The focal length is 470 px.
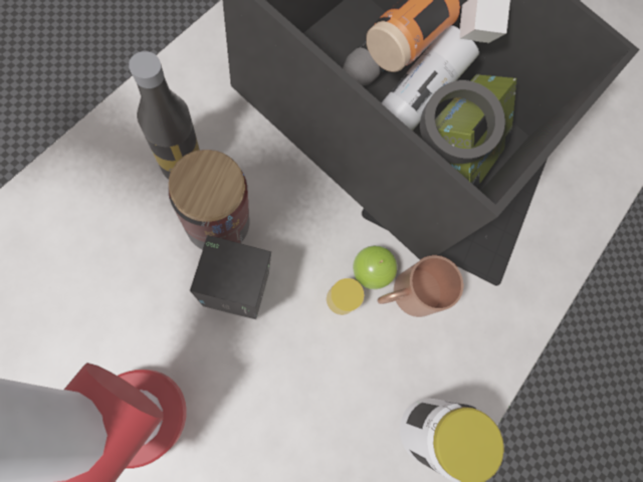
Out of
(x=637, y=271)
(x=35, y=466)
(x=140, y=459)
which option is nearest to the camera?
(x=35, y=466)

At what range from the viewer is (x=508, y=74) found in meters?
0.705

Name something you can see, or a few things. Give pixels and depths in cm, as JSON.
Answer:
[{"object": "block", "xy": [484, 19], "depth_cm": 57.7}, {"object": "bottle", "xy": [430, 75], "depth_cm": 63.2}, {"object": "jar", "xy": [409, 30], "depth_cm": 56.6}]

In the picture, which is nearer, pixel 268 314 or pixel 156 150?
pixel 156 150

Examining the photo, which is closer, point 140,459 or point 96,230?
point 140,459

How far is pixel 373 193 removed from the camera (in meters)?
0.635

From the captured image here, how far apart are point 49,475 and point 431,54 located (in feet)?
2.033

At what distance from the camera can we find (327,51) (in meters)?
0.755

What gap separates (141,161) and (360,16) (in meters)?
0.432

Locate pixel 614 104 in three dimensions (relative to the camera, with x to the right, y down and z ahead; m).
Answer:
(0.507, -0.236, 0.806)

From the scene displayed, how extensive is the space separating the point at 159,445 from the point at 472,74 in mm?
701

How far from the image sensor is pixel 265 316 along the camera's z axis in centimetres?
63.3

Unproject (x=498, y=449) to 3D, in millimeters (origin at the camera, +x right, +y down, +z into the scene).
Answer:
(190, 223, 499)

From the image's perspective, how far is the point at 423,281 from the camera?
0.672 metres

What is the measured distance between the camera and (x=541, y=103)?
701 mm

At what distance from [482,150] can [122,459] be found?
0.497 meters

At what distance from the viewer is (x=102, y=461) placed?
0.369 meters

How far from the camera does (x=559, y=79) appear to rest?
65.1 cm
